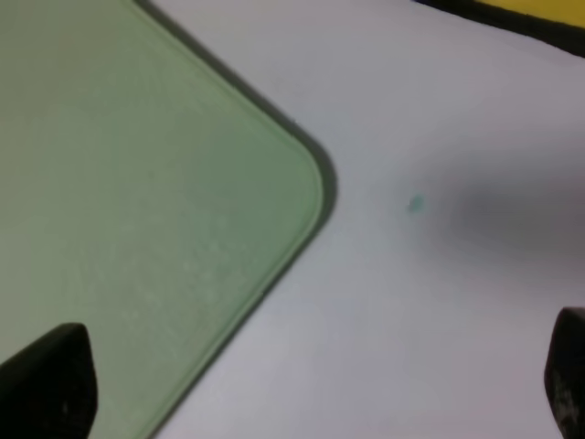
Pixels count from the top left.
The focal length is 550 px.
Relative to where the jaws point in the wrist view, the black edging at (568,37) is 5 centimetres up.
